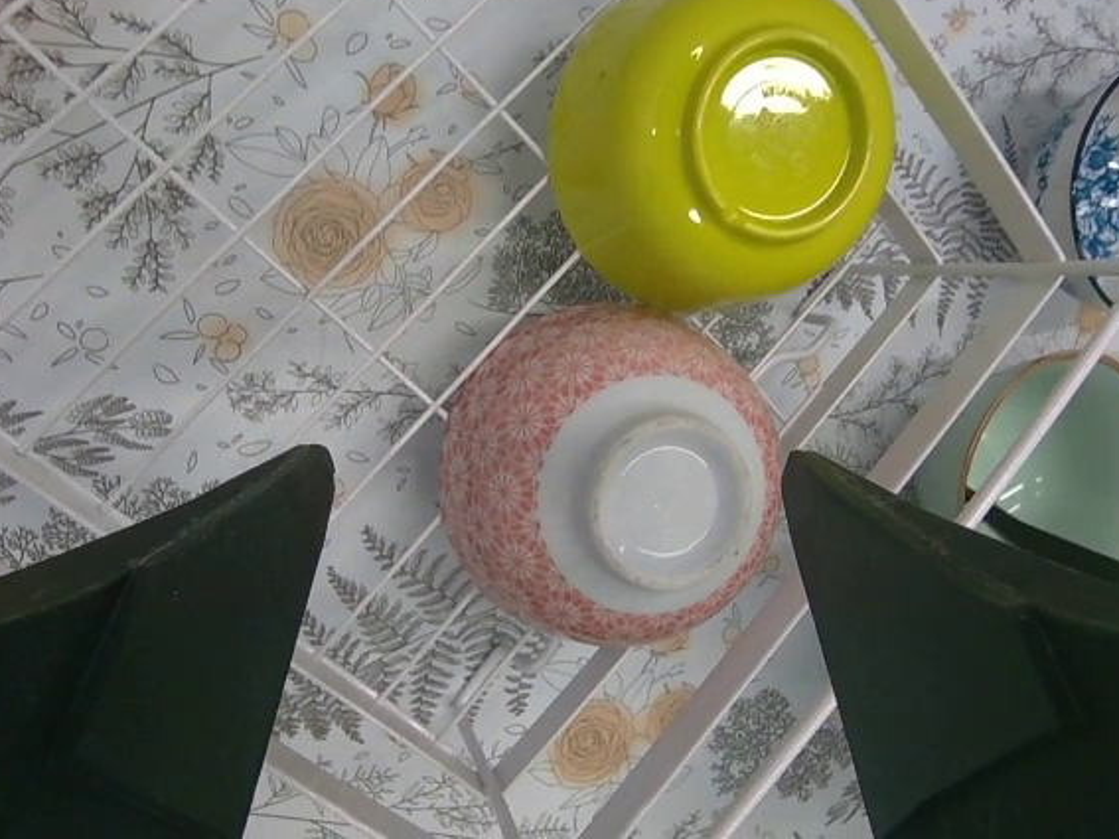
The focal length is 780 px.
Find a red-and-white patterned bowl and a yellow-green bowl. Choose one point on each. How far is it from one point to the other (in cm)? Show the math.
Red-and-white patterned bowl: at (610, 449), depth ~ 21.0 cm
Yellow-green bowl: at (721, 156), depth ~ 21.5 cm
Gap in the image plane ~ 8.6 cm
Depth gap = 21.5 - 21.0 = 0.5 cm
Distance = sqrt(gap in the image plane**2 + depth gap**2) = sqrt(8.6**2 + 0.5**2) = 8.6 cm
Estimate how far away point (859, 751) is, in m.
0.113
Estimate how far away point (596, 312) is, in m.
0.248
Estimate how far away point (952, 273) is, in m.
0.288
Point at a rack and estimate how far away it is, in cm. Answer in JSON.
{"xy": [445, 735], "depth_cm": 31.1}
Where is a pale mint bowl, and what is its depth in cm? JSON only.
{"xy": [1084, 488], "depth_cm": 36.2}
